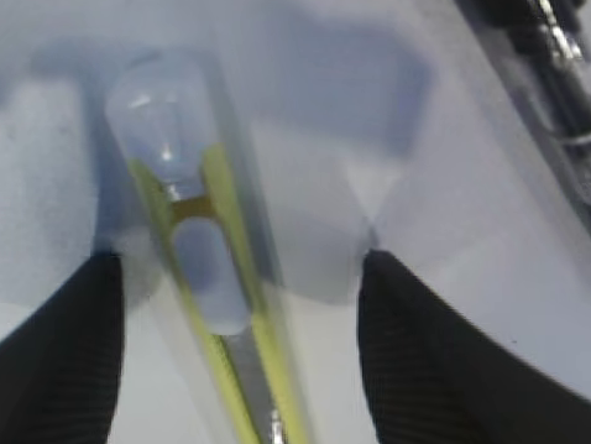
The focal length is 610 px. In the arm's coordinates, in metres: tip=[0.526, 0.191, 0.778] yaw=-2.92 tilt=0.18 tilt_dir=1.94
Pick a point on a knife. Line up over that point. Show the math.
Knife: at (205, 282)
Where the gripper would land: (240, 296)
Gap right in the picture ≈ -0.007 m
Gap up in the picture ≈ 0.011 m
Picture right, in the arm's axes = (cos(yaw), sin(yaw)) = (cos(-2.92), sin(-2.92)) = (-0.976, -0.220)
Picture up, in the arm's axes = (-sin(yaw), cos(yaw)) = (0.220, -0.976)
Move = gap right × picture right + gap up × picture up = -0.007 × (-0.976, -0.220) + 0.011 × (0.220, -0.976) = (0.009, -0.009) m
New position = tip + move = (0.526, 0.191) + (0.009, -0.009) = (0.535, 0.182) m
Distance to move = √(0.009² + (-0.009)²) = 0.013 m
Lined up already (within 0.02 m)? 0.013 < 0.02, so yes
